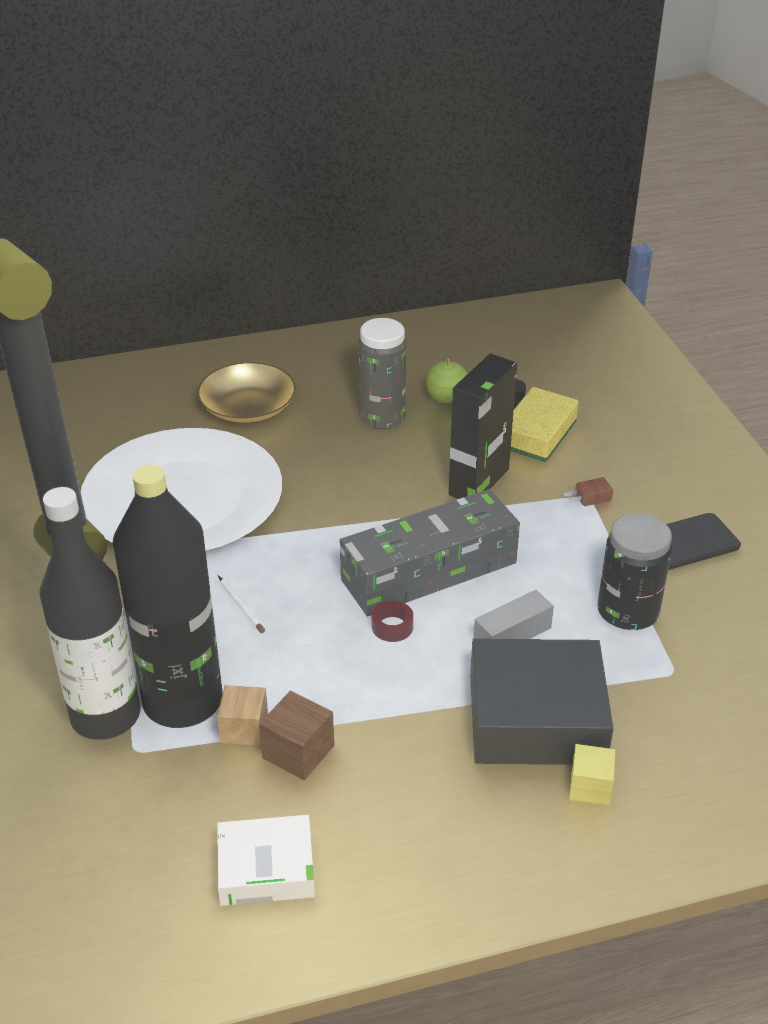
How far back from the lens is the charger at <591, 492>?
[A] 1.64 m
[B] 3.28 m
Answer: [A] 1.64 m
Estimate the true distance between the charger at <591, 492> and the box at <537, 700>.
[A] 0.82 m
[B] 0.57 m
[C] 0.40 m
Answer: [C] 0.40 m
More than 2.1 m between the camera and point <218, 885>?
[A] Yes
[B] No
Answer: [B] No
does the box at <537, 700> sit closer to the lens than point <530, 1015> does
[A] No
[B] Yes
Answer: [B] Yes
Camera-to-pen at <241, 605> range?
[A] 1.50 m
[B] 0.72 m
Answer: [A] 1.50 m
